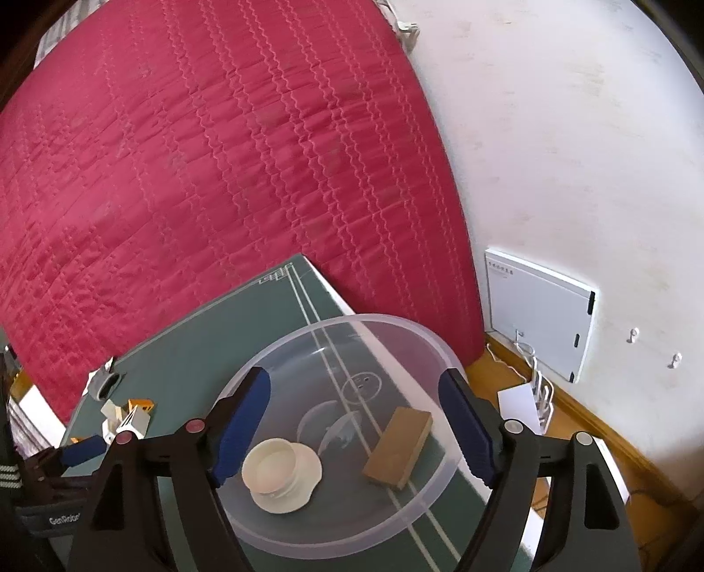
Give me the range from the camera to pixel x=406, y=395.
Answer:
roughly 215 mm
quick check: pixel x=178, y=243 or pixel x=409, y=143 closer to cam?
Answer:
pixel x=178, y=243
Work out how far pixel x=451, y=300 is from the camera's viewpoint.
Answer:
roughly 873 mm
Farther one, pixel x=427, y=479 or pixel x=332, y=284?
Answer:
pixel x=332, y=284
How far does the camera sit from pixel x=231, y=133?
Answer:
roughly 506 mm
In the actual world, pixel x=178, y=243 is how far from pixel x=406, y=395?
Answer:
roughly 613 mm
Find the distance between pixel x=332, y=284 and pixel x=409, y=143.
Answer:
roughly 443 mm
